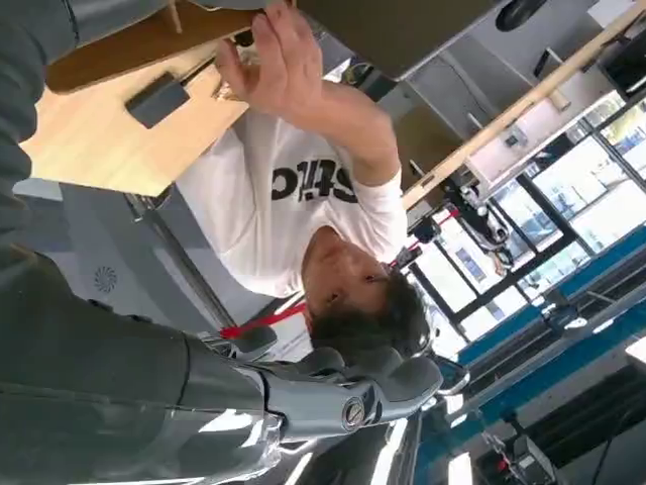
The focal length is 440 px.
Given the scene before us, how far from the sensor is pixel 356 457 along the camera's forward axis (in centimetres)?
579.9

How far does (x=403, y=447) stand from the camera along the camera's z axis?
4405 millimetres

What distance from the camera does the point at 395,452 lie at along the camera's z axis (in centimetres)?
431.7

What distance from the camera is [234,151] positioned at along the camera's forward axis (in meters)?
0.78

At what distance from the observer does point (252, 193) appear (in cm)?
81.5

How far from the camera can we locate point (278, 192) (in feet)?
2.68

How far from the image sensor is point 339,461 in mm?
5890

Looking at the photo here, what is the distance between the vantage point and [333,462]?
5.92 meters
